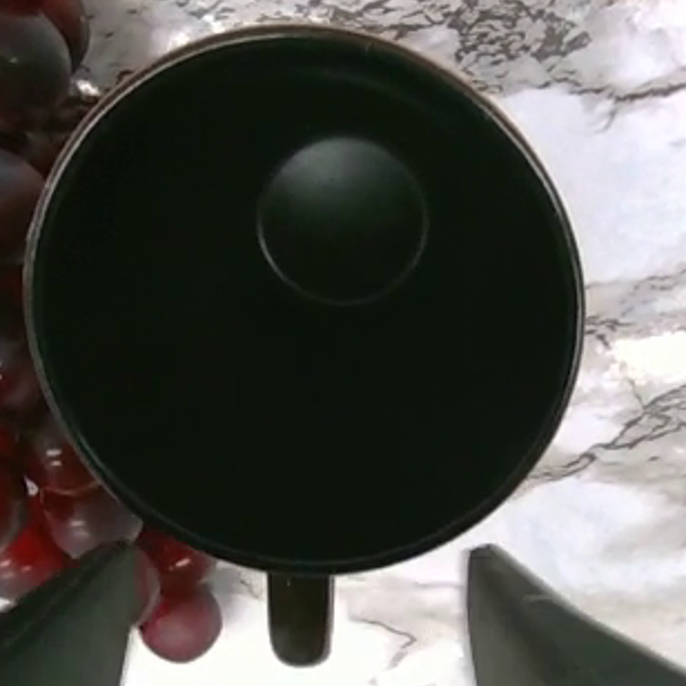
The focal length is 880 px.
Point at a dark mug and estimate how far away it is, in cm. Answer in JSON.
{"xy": [308, 270], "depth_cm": 17.9}
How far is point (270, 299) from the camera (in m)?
0.172
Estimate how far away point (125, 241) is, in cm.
11.7
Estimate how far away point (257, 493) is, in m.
0.125
